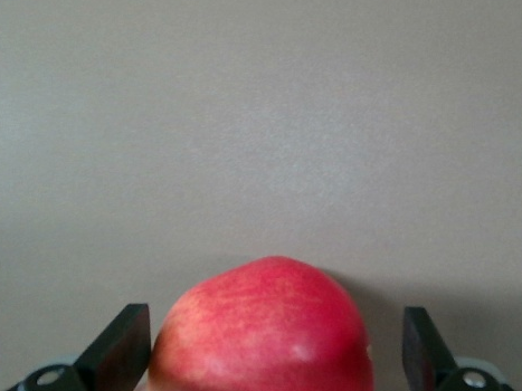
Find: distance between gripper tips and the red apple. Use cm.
Roughly 2.9 cm.
